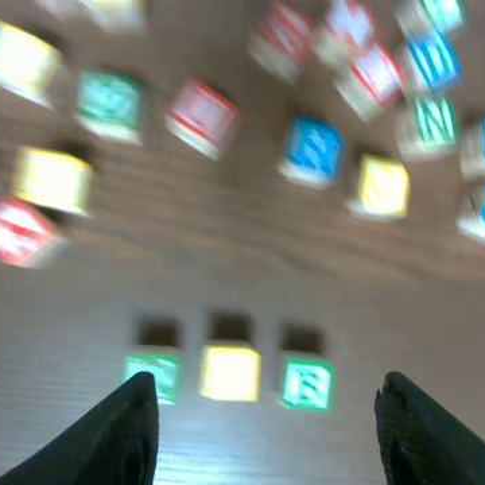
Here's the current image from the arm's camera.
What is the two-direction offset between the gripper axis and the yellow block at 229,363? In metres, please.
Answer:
left by 0.020 / down by 0.108
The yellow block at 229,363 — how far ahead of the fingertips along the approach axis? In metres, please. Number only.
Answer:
0.133
